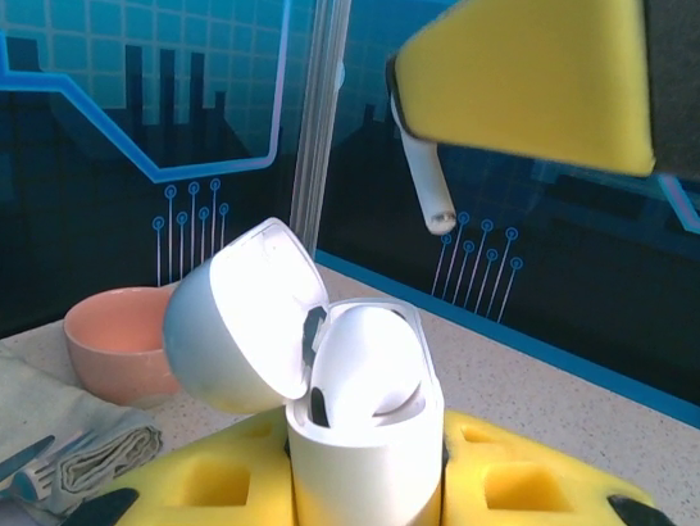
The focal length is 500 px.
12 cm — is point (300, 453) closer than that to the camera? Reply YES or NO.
YES

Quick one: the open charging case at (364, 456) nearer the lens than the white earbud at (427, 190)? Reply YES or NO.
YES

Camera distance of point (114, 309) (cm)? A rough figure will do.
48 cm

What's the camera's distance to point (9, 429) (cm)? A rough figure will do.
39 cm

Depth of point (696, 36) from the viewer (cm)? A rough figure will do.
6 cm

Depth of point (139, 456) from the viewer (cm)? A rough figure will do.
37 cm

